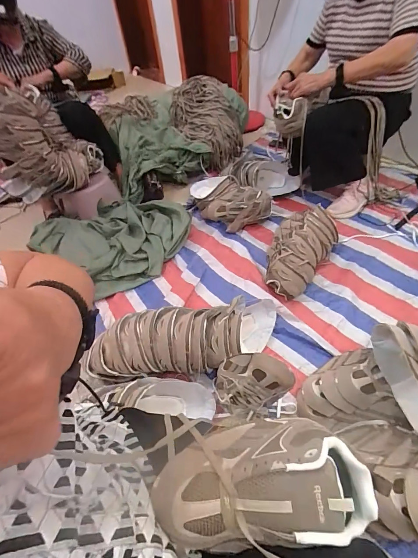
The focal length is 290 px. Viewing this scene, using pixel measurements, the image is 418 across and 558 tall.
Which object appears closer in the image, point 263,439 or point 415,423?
point 263,439

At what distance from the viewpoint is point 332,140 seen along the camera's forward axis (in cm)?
127.1

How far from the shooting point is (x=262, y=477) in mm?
320

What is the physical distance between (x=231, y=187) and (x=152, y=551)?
1.222 metres

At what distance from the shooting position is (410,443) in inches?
23.34

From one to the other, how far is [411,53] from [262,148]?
0.897 m

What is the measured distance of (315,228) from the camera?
105.5cm

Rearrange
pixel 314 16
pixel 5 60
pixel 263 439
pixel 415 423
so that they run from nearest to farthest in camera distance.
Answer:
pixel 263 439 < pixel 415 423 < pixel 5 60 < pixel 314 16

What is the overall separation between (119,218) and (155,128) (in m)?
0.669

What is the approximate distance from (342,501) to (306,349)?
598 millimetres

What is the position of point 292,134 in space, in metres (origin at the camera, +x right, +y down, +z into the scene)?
(0.332, -0.573, 1.159)

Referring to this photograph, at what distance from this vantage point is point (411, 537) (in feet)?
1.639

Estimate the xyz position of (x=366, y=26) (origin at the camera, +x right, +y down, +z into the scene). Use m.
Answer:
(0.543, -0.869, 1.007)

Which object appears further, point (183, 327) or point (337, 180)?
point (337, 180)

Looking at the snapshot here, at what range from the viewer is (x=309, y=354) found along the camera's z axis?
0.870 meters

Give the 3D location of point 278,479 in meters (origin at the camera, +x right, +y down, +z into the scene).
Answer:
(0.075, 0.216, 0.317)

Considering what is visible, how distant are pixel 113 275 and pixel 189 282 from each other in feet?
1.028

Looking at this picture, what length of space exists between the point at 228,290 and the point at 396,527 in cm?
72.9

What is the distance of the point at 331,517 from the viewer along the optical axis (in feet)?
0.993

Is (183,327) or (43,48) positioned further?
(43,48)

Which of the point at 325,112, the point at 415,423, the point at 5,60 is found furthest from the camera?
the point at 5,60

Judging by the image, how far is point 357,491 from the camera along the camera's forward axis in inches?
13.09

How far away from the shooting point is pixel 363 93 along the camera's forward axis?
1.103 metres
